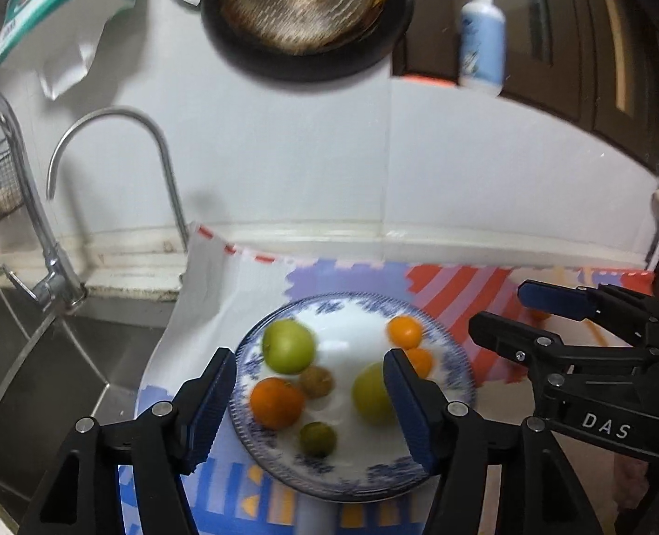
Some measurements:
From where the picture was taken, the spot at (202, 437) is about 0.068 m away.
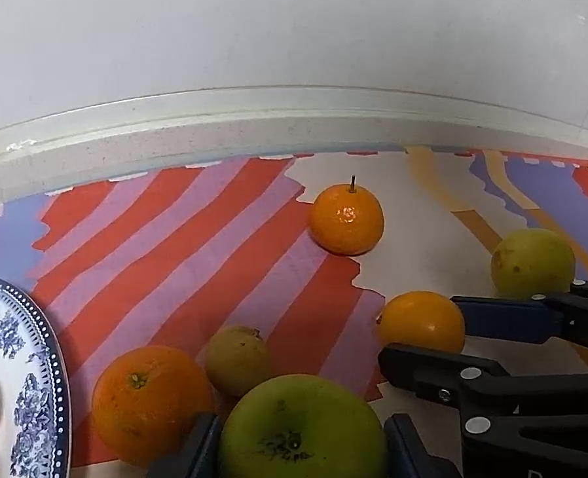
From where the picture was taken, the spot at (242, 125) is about 0.270 m away.
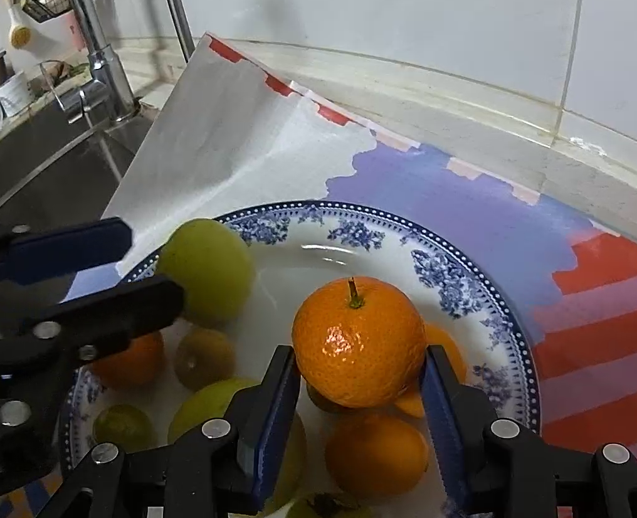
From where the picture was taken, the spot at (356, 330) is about 0.101 m away.
